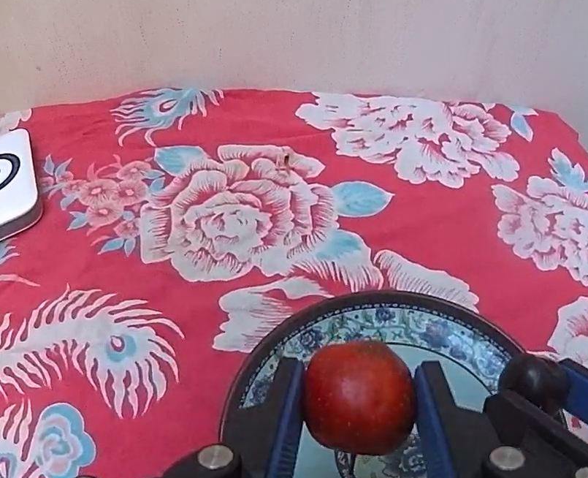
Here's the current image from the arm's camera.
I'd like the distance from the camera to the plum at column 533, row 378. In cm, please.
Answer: 12.4
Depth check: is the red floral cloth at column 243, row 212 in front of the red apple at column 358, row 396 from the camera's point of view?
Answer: No
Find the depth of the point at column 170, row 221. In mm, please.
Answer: 246
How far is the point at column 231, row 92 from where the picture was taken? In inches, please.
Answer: 12.9
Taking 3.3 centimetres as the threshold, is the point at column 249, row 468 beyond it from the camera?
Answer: Yes
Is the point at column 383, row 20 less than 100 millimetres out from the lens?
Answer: No
